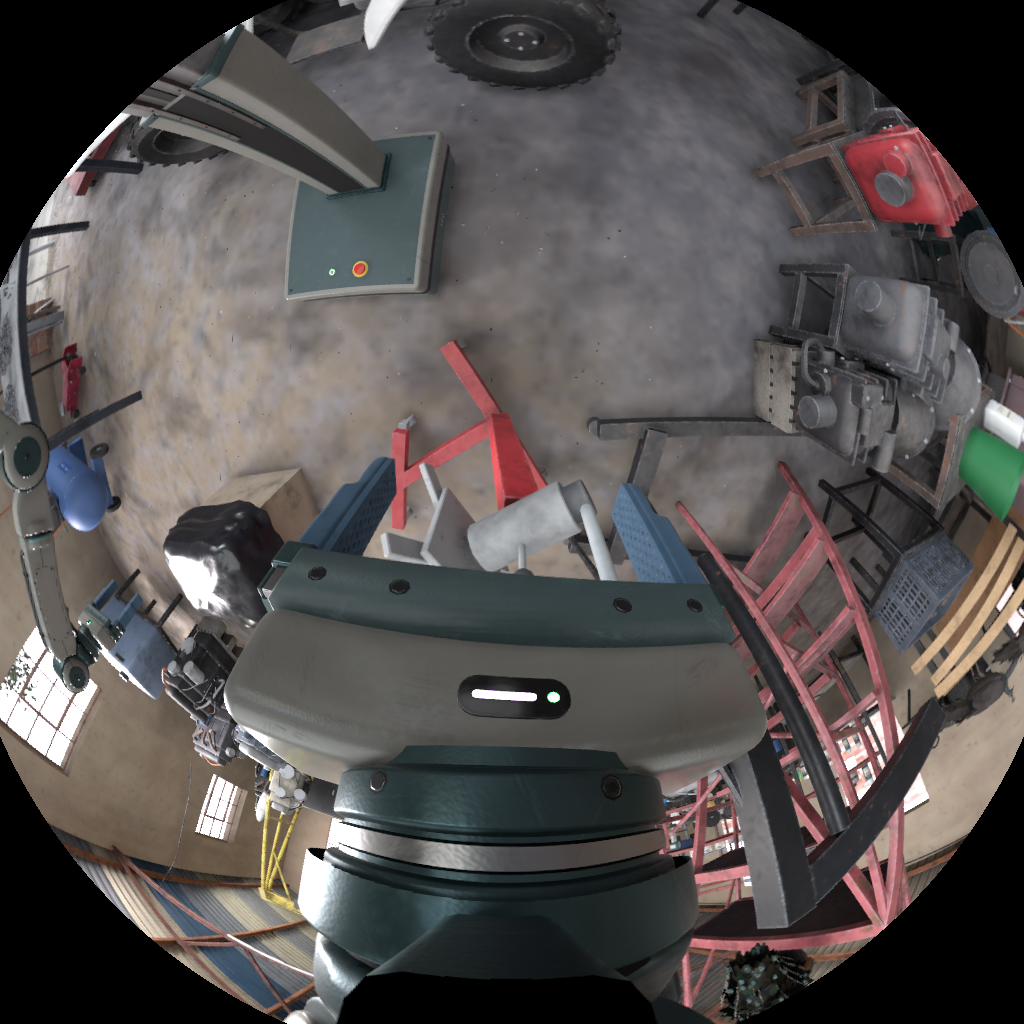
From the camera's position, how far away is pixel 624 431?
3.619ft

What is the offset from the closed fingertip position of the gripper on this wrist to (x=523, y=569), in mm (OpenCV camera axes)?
(16, 81, 236)

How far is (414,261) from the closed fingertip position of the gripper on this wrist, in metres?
0.861

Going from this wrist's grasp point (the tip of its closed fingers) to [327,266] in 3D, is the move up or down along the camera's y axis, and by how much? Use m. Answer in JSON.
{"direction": "up", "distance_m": 0.671}

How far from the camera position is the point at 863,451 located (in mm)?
622

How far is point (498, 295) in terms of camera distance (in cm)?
95.0

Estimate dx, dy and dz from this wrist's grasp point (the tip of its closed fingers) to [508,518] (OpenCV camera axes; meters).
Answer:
(-0.003, 0.021, 0.299)

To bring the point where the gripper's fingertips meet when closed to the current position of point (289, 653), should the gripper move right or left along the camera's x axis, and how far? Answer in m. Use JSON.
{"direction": "left", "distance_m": 0.039}

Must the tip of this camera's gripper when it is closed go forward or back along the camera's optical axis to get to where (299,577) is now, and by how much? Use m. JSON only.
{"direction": "back", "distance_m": 0.097}

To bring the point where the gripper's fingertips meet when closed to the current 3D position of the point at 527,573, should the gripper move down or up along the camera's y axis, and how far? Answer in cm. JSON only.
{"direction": "down", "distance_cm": 8.5}

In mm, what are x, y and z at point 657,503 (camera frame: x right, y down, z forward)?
(633, -37, 1373)

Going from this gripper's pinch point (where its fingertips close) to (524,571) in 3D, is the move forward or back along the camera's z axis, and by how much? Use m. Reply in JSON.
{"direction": "forward", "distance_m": 0.232}

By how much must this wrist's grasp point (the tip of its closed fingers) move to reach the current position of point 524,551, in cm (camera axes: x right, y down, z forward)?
(1.9, 6.4, 28.0)

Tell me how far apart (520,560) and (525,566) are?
13 mm

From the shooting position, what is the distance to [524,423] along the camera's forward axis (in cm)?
119.6

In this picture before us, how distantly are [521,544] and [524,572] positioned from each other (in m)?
0.067

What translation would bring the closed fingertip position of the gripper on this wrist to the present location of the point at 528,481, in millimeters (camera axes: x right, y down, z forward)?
(30, -40, 407)

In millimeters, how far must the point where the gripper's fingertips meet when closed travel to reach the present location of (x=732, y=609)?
832

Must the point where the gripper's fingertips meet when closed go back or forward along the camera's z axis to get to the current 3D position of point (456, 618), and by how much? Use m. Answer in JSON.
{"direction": "back", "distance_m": 0.099}
